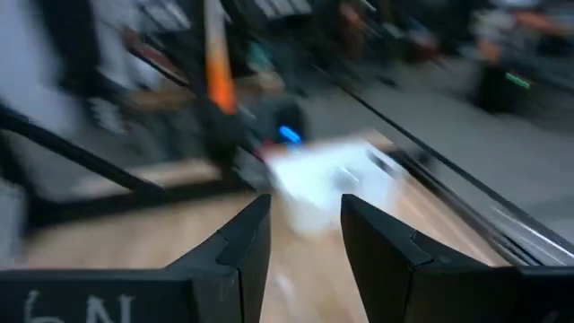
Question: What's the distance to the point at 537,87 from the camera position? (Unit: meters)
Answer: Looks like 2.864m.

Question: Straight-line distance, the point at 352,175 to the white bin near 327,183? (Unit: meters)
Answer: Just about 0.053m.

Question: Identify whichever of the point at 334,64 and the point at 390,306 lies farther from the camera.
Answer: The point at 334,64 is the more distant one.

